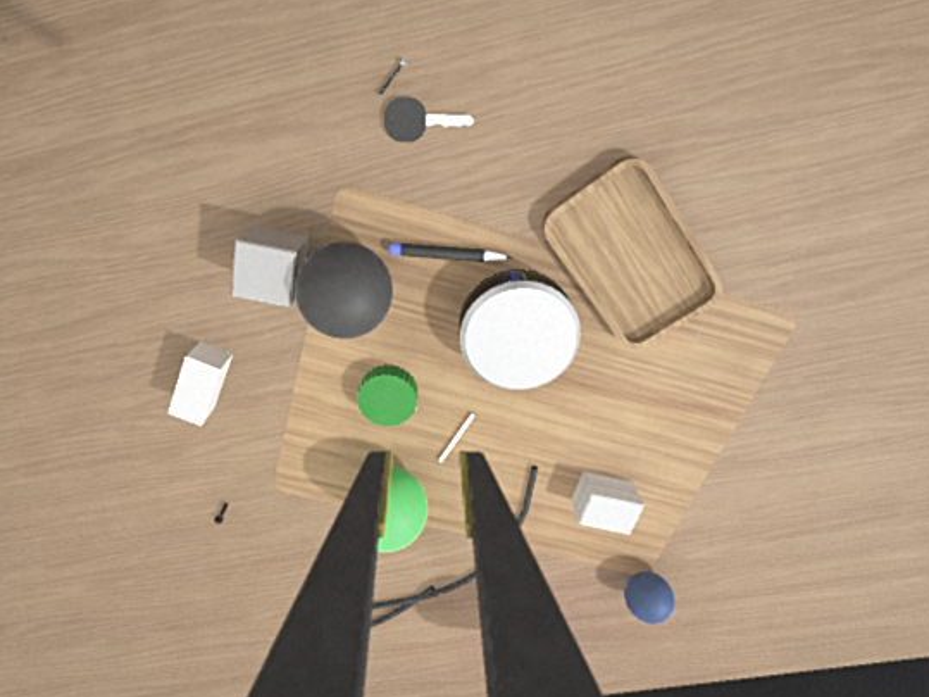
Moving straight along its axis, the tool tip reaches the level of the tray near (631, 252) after 25.4cm.
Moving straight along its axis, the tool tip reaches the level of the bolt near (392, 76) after 25.4cm.
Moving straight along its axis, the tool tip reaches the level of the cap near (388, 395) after 24.9cm.
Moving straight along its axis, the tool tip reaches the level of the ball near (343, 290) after 19.8cm.
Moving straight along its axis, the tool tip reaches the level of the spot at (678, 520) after 26.4cm.
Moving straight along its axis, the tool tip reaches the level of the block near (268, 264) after 22.4cm.
